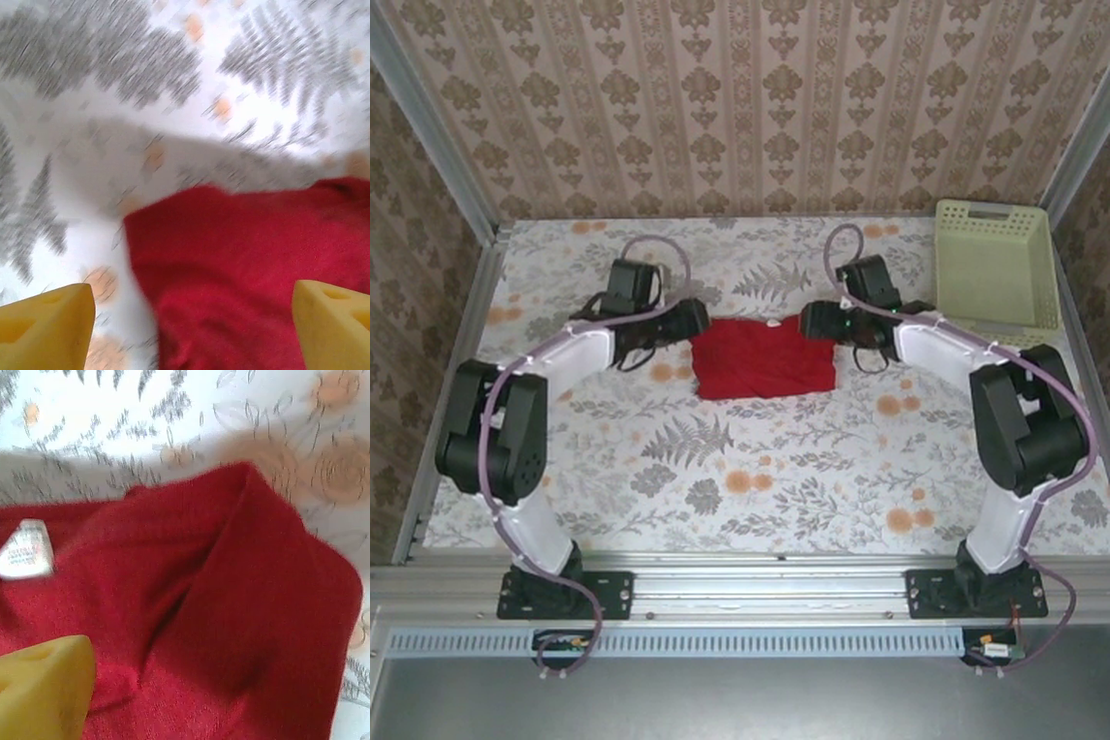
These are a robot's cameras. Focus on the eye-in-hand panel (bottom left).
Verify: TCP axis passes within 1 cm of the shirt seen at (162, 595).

No.

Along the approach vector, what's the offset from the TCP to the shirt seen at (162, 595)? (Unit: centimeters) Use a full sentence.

Along the tool axis, the shirt seen at (162, 595) sits beyond the tool tip by 2.4 cm.

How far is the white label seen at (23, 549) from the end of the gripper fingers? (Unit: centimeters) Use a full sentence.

Right now, the white label seen at (23, 549) is 9.2 cm from the gripper tips.

